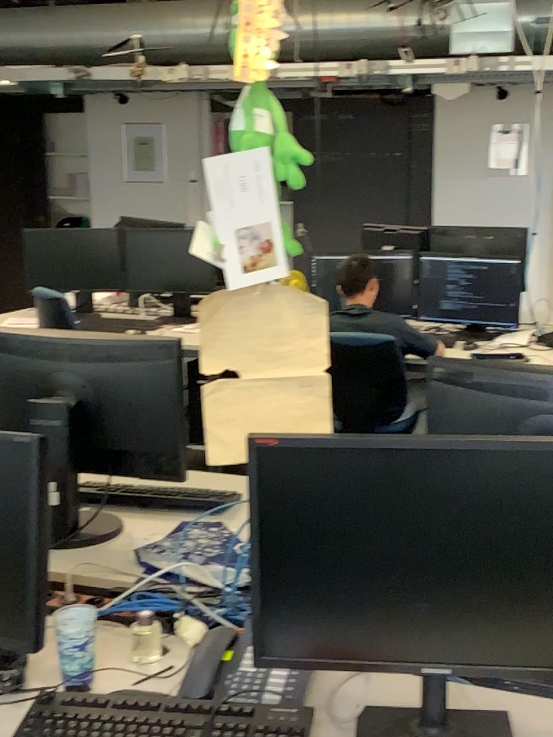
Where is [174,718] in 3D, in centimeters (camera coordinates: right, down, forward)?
(-16, 55, 167)

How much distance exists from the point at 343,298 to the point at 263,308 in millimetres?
3043

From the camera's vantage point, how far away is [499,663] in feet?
5.09

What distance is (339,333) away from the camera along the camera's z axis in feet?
15.5

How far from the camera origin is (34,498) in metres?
1.87

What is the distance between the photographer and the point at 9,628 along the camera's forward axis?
1.84 m

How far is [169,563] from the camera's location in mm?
2271

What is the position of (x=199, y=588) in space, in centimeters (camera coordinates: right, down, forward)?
(-15, 44, 214)

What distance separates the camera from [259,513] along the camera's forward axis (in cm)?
158

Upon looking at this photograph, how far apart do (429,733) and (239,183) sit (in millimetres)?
886

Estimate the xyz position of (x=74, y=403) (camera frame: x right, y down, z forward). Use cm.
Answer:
(-48, 8, 255)

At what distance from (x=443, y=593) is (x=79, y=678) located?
0.72 meters

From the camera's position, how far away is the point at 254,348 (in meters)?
1.73

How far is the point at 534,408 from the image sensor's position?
2.17 meters

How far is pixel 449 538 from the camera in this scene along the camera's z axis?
1.54 metres
